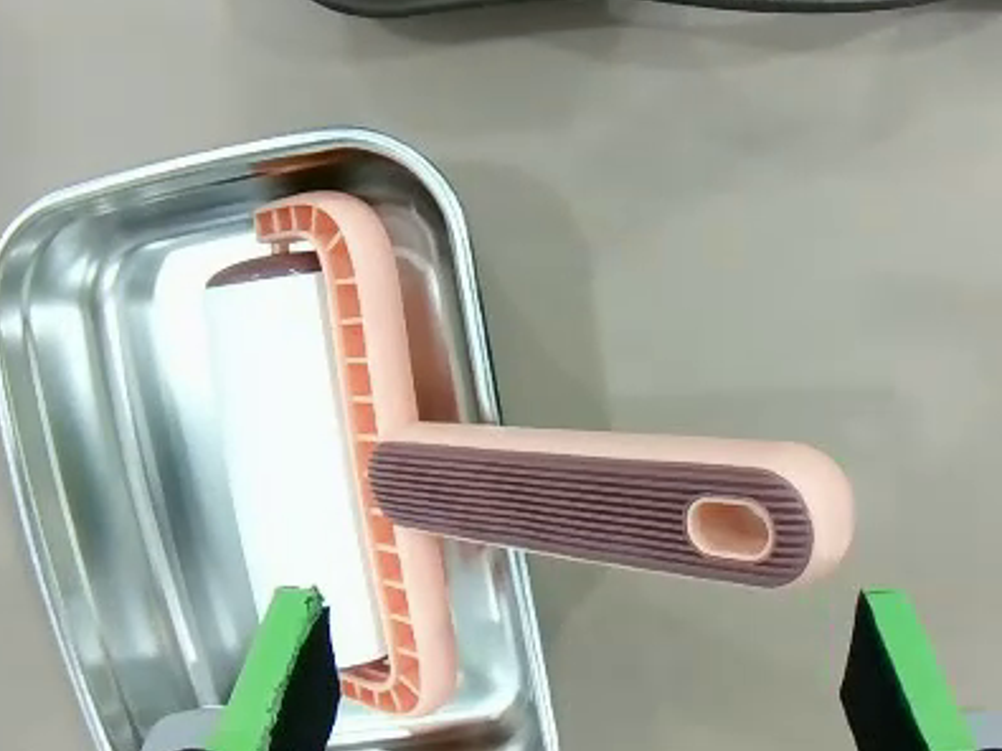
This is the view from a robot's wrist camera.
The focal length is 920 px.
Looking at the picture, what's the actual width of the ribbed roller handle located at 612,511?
About 2.4 centimeters.
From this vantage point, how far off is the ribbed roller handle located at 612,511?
About 16.2 centimeters.
